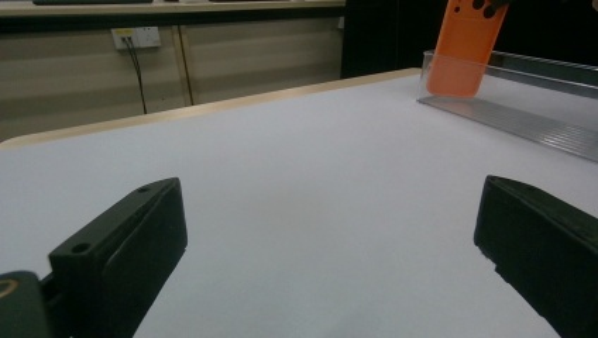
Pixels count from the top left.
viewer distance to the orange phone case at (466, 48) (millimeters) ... 440
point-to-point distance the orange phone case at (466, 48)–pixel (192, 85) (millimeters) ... 1307
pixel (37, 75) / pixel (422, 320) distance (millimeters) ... 1475
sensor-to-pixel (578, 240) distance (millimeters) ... 61
